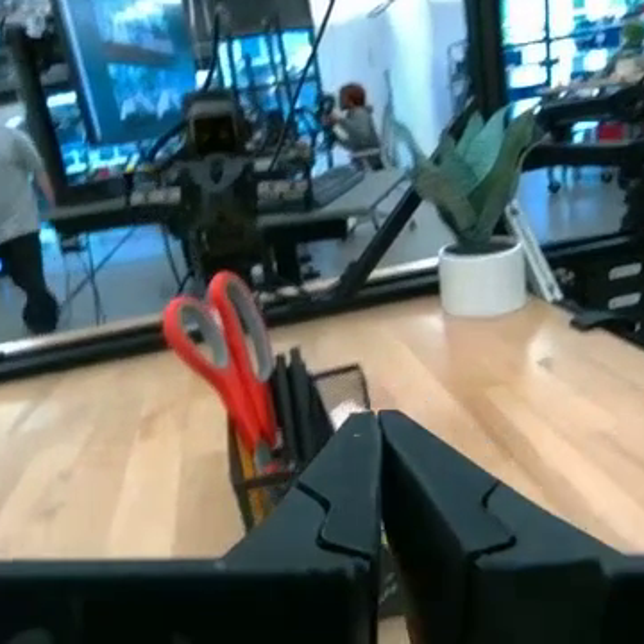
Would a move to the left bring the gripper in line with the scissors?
Yes.
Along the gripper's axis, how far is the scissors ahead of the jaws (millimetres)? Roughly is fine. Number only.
201
